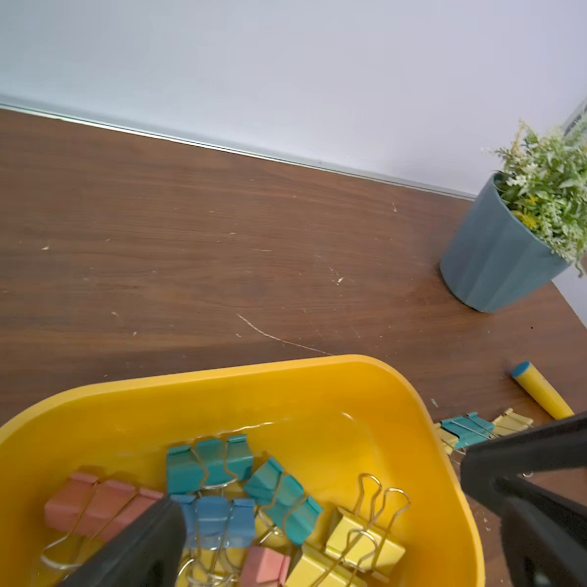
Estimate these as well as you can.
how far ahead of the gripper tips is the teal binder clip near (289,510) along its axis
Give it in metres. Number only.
0.078

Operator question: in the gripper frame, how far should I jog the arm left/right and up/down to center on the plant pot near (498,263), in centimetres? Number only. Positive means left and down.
(-18.4, 3.0)

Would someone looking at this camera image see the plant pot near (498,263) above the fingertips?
yes

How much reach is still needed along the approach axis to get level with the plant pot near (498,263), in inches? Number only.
11.8

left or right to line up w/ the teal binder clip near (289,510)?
left

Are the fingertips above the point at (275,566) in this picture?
yes

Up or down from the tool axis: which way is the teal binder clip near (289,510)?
down

